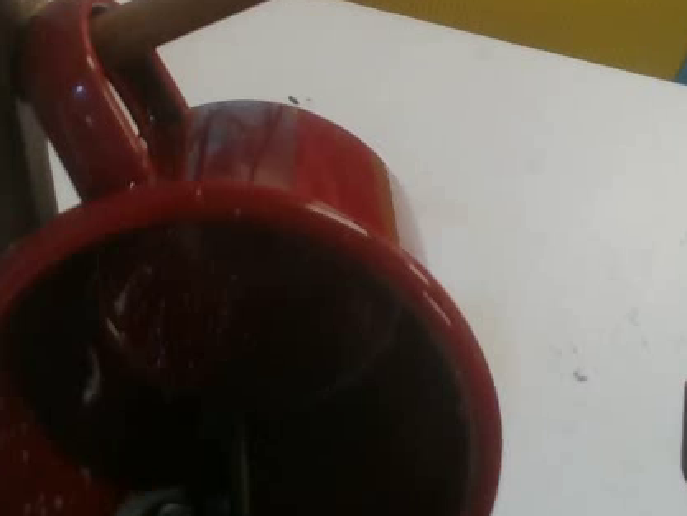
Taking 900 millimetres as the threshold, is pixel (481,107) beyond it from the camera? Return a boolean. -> false
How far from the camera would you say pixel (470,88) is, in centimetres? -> The depth is 61.5 centimetres.
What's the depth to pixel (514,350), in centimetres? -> It's about 50.1 centimetres away.
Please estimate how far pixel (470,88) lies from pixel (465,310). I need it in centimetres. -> 16.7 centimetres
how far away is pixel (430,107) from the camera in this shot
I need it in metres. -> It's about 0.600 metres away.
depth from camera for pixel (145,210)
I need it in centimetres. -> Roughly 15.6 centimetres.
